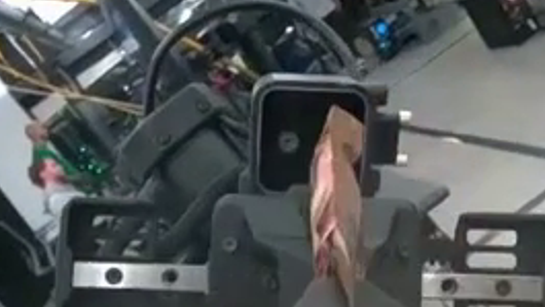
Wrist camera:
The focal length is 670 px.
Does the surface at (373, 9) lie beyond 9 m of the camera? Nope.
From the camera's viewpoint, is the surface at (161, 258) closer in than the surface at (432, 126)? Yep.
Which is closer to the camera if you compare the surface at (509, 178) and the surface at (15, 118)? surface at (509, 178)
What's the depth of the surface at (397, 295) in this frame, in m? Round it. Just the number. 0.2
